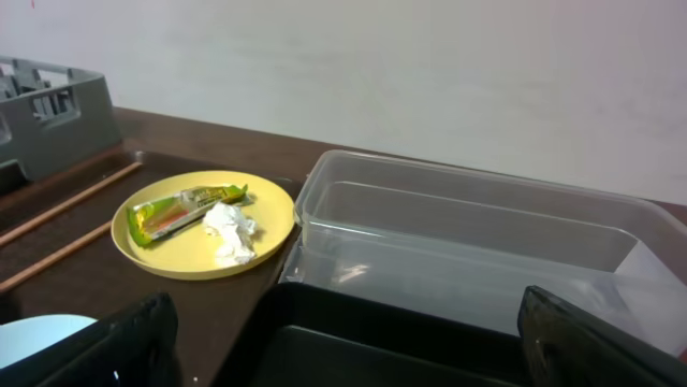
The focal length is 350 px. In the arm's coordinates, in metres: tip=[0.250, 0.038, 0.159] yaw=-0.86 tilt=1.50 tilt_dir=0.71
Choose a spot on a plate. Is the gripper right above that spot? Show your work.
Plate: pixel (204, 224)
Going straight down, the gripper lands: below the image
Offset right in the image ~ -0.130 m
Offset up in the image ~ 0.226 m
Image right, in the arm's axes = (cos(yaw), sin(yaw)) = (cos(-0.86), sin(-0.86)) = (0.652, -0.758)
Image up, in the arm's axes = (-sin(yaw), cos(yaw)) = (0.758, 0.652)
Move = offset right * image right + offset up * image up = -0.130 * (0.652, -0.758) + 0.226 * (0.758, 0.652) = (0.087, 0.246) m
Goal = tip + move = (0.250, 0.038) + (0.087, 0.246) = (0.337, 0.284) m
Length of the move = sqrt(0.087**2 + 0.246**2) = 0.261 m
Lined up (within 0.02 m)? 0.261 >= 0.02, so no
